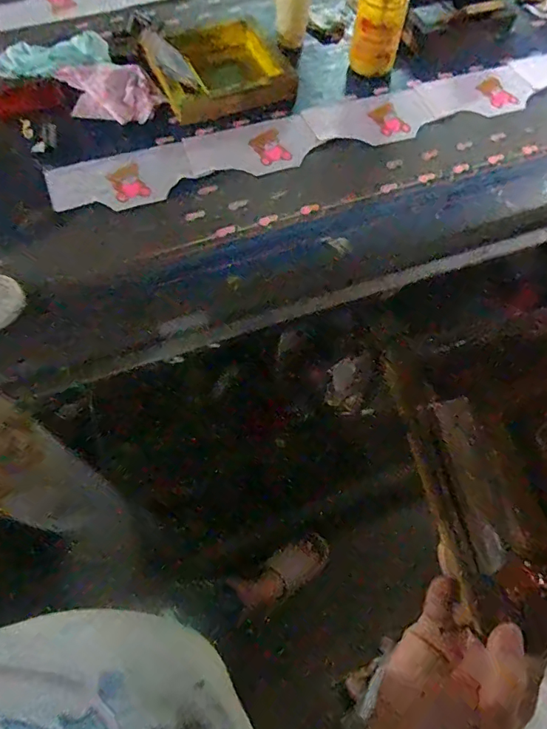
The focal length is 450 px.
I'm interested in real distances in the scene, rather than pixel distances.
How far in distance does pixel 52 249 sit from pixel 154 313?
0.253 m

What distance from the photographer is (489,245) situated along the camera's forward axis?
0.790 meters

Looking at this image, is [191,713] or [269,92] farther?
[269,92]

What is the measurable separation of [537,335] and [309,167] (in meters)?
0.502

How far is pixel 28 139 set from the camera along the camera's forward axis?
90.1 centimetres

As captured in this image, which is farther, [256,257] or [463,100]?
[463,100]

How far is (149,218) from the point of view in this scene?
2.623 feet

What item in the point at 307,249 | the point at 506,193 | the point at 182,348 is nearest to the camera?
the point at 182,348

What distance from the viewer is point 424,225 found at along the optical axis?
800 mm

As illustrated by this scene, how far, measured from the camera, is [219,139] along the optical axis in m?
0.895

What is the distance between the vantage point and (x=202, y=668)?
16.11 inches

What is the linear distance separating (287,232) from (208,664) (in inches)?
24.00

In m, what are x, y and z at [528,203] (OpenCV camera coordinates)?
(0.465, -0.293, 0.830)

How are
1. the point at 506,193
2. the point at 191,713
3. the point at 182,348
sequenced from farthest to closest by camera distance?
the point at 506,193, the point at 182,348, the point at 191,713

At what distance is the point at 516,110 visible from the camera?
942 millimetres

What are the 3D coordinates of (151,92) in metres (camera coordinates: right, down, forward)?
(-0.248, -0.555, 0.926)

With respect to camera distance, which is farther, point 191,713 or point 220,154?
point 220,154

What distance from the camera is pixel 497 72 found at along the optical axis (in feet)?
3.260

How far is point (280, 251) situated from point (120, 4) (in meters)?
0.938

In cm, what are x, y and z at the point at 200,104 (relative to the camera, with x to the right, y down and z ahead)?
(-14.6, -52.1, 91.1)

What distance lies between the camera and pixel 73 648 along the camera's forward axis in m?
0.328

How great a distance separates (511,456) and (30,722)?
27.21 inches

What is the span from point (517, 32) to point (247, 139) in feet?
2.362
